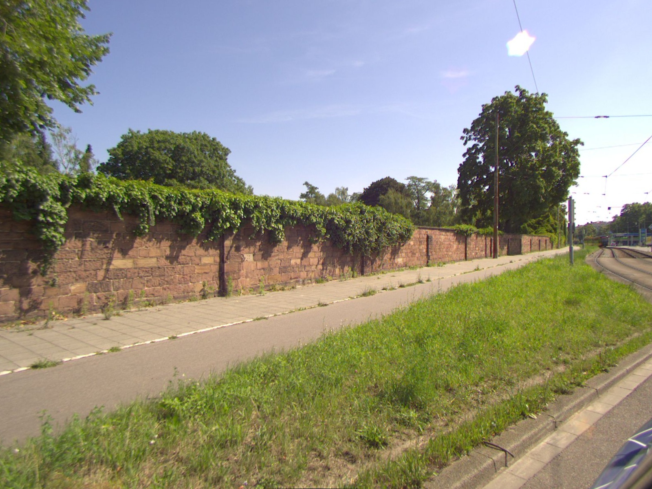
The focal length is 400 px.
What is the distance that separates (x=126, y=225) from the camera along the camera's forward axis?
8.07 metres

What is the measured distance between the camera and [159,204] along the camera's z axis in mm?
8263

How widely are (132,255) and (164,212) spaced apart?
105 cm

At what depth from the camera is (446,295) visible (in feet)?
28.6

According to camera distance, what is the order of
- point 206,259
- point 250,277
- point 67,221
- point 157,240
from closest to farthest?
point 67,221 < point 157,240 < point 206,259 < point 250,277

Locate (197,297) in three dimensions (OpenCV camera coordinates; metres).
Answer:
(-2.95, 1.17, 9.25)

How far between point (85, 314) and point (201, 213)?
3159 millimetres

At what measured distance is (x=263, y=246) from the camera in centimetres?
1135

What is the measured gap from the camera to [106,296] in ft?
25.3

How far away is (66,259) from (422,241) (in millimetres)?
16609

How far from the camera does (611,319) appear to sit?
22.2 ft

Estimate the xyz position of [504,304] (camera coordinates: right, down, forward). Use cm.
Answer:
(359, 116, 824)

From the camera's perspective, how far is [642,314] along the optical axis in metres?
7.52

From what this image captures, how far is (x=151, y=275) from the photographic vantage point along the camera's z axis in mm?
8488

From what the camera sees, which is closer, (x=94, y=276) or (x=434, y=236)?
(x=94, y=276)

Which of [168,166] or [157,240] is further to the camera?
[168,166]

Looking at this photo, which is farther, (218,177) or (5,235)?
(218,177)

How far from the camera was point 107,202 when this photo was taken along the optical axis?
734cm

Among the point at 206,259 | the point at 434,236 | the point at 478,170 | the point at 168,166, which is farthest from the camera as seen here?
the point at 168,166

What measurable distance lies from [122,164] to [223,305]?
178 feet

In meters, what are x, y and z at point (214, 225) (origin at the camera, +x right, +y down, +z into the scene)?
(-2.75, -0.45, 9.86)

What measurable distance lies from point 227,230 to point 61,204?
393 centimetres

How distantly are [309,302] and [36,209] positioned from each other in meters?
5.50
